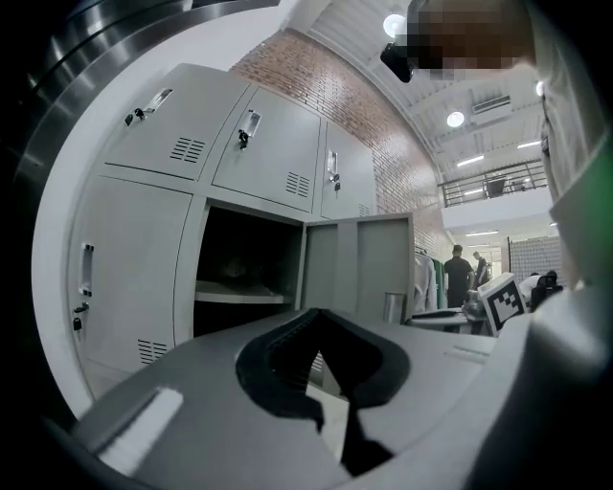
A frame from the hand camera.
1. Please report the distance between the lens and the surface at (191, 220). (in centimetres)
23.6 cm.
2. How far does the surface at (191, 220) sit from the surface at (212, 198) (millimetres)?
62 mm.
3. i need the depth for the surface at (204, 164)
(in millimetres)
252 mm.
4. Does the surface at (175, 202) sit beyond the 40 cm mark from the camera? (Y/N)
N.
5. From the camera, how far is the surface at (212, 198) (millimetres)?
261 mm.
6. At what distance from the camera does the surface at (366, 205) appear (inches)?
20.8 in.
